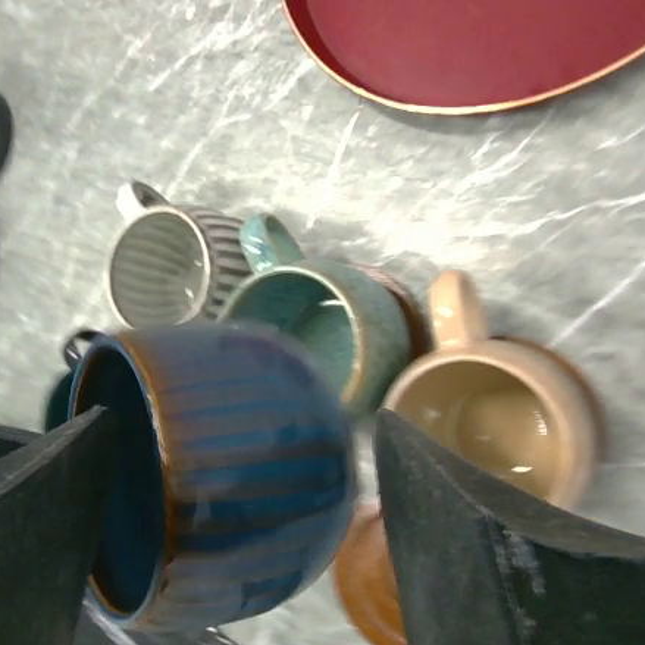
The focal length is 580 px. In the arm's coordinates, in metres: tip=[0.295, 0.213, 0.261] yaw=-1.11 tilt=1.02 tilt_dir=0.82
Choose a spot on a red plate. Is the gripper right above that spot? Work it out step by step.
Red plate: at (456, 58)
Going straight down, the gripper lands at: (243, 421)
Error right in the image ≈ 0.005 m
Error up in the image ≈ 0.212 m
Image right, in the arm's axes = (cos(yaw), sin(yaw)) = (cos(-1.11), sin(-1.11)) = (0.445, -0.896)
Image up, in the arm's axes = (-sin(yaw), cos(yaw)) = (0.896, 0.445)
Move = error right · image right + error up · image up = 0.005 · (0.445, -0.896) + 0.212 · (0.896, 0.445) = (0.192, 0.090) m
Goal = tip + move = (0.295, 0.213) + (0.192, 0.090) = (0.487, 0.303) m
Distance to move = √(0.192² + 0.090²) = 0.212 m
Lined up (within 0.02 m)? 0.212 ≥ 0.02, so no
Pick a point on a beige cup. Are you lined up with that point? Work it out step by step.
Beige cup: at (498, 403)
Going straight down, the gripper lands at: (243, 421)
Error right in the image ≈ 0.024 m
Error up in the image ≈ -0.004 m
Image right, in the arm's axes = (cos(yaw), sin(yaw)) = (cos(-1.11), sin(-1.11)) = (0.445, -0.896)
Image up, in the arm's axes = (-sin(yaw), cos(yaw)) = (0.896, 0.445)
Move = error right · image right + error up · image up = 0.024 · (0.445, -0.896) + (-0.004) · (0.896, 0.445) = (0.007, -0.023) m
Goal = tip + move = (0.295, 0.213) + (0.007, -0.023) = (0.302, 0.190) m
Distance to move = √(0.007² + (-0.023)²) = 0.024 m
Lined up (within 0.02 m)? 0.024 ≥ 0.02, so no
